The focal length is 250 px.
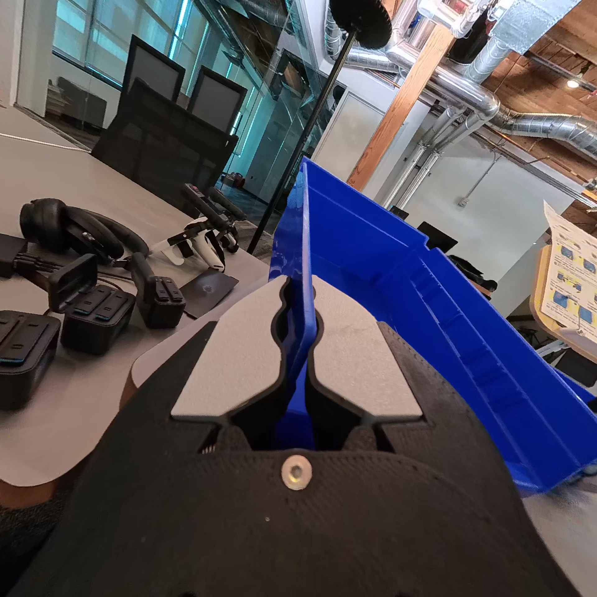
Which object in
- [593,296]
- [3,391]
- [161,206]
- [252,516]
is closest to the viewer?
[252,516]

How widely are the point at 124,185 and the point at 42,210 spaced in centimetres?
56.7

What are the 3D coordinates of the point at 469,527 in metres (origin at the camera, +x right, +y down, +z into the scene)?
(0.029, 0.039, 0.042)

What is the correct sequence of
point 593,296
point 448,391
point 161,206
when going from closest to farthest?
point 448,391 → point 593,296 → point 161,206

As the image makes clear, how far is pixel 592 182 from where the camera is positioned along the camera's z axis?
290.8 cm

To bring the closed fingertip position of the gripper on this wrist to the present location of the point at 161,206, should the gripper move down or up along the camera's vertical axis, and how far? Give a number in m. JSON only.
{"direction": "up", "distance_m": 0.289}

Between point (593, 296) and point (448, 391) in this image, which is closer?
point (448, 391)

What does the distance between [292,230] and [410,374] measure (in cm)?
14.8

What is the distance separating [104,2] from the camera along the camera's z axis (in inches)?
144.29

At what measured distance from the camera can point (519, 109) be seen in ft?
10.641

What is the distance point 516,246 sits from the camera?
4.267m

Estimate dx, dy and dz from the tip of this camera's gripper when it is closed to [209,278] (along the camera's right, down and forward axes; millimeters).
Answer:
(-200, -35, 418)

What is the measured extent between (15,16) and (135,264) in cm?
494.0

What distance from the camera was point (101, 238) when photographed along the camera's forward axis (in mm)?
394

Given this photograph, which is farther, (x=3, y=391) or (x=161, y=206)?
(x=161, y=206)

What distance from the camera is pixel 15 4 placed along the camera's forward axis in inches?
109.03

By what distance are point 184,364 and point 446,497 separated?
0.071 meters

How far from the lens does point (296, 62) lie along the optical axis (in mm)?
3924

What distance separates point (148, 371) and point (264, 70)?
6.522 m

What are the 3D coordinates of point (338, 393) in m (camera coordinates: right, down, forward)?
(0.011, 0.026, 0.068)

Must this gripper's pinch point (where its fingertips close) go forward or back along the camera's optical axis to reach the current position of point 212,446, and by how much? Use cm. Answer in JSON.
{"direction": "back", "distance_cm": 8.3}

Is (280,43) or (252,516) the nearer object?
(252,516)

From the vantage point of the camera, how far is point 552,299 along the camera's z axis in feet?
1.682

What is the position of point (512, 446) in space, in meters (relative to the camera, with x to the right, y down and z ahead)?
(0.158, 0.110, 0.186)

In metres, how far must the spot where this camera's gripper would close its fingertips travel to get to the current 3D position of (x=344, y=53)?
2.026

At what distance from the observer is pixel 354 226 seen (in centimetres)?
34.6

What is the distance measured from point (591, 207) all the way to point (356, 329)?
5927mm
